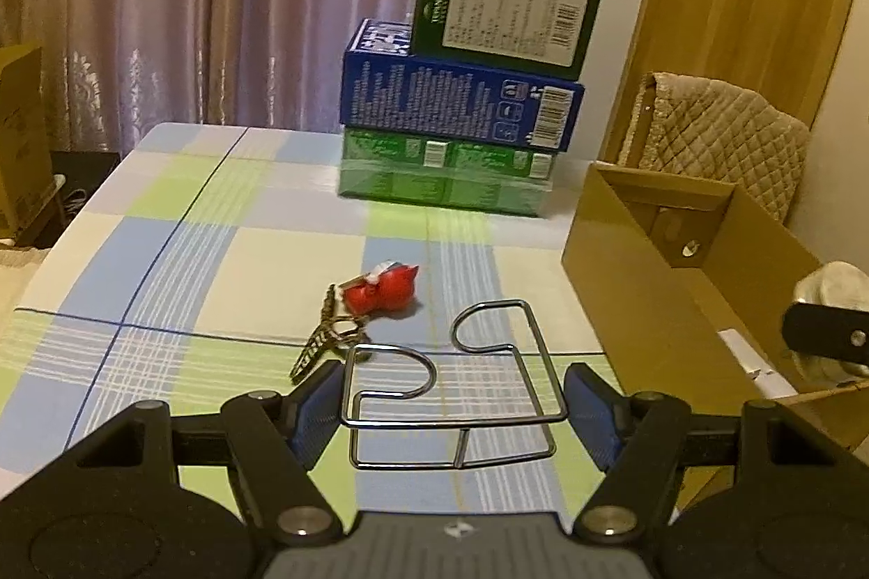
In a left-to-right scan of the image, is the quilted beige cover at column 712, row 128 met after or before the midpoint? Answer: after
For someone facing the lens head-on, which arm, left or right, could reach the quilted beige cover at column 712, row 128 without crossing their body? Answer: left
